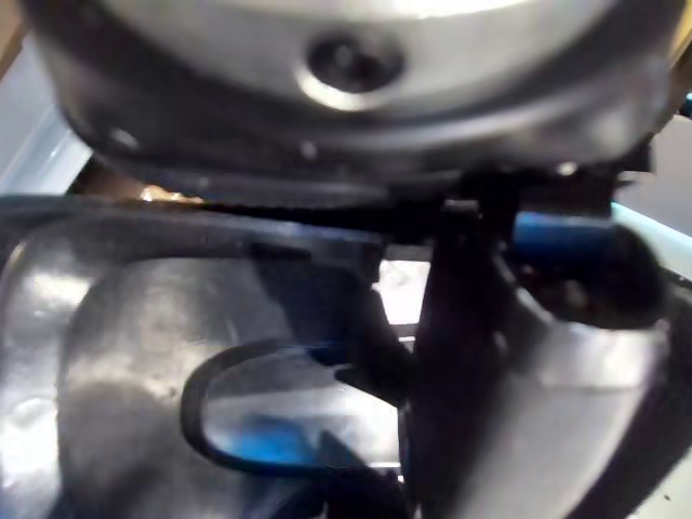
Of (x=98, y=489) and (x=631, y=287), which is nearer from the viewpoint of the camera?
(x=631, y=287)

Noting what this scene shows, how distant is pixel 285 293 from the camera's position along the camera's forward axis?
0.319ft

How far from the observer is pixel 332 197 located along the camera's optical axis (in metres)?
0.060

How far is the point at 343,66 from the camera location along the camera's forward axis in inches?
1.71

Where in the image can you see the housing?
(151, 356)

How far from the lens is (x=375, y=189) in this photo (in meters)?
0.056

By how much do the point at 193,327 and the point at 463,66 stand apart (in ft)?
0.322

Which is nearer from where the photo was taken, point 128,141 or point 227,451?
point 128,141

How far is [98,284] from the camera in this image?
0.314 feet

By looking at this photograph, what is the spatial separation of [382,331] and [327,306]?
1.9 centimetres

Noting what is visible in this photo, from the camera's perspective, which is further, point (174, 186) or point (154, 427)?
point (154, 427)

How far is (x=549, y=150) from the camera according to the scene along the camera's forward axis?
5.1cm

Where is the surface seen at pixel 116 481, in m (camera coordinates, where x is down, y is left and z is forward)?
(0.070, 0.084, 0.112)

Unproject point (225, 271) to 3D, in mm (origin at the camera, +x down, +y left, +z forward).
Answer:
(-2, 40, 96)

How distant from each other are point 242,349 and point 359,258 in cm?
4.7

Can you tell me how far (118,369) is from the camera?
0.106 m

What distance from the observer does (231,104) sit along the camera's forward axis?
47 millimetres
